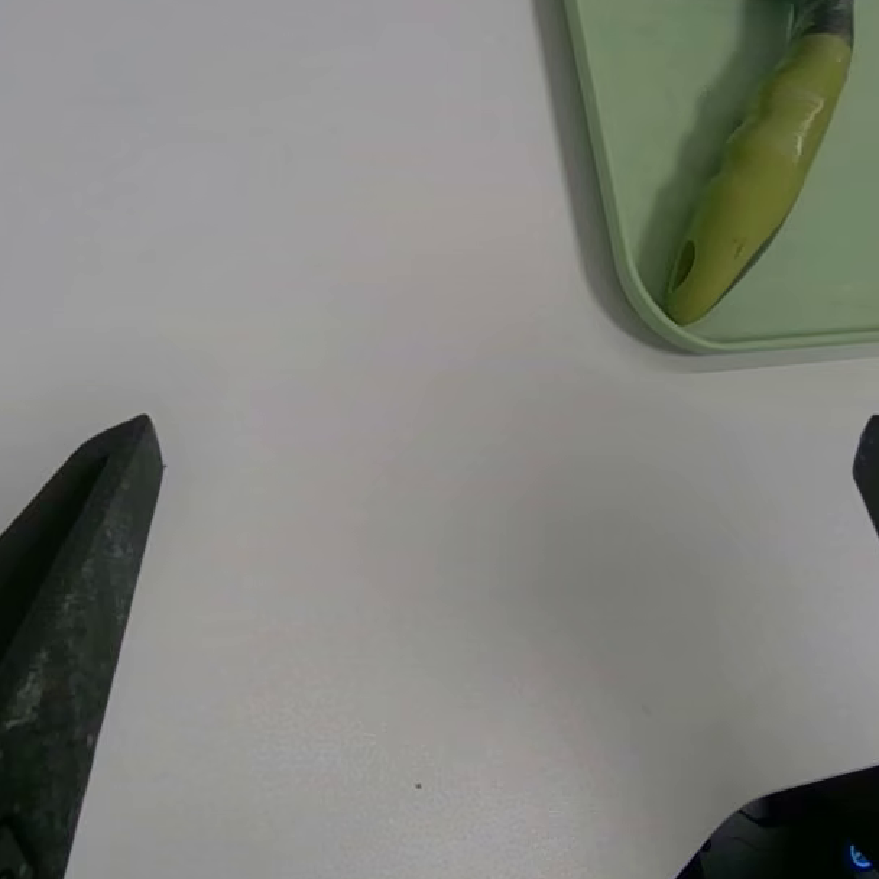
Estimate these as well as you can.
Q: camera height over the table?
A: 10.5 inches
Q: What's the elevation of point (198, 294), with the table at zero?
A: 0.0 inches
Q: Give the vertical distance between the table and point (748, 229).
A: 1.1 inches
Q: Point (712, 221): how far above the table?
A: 0.9 inches
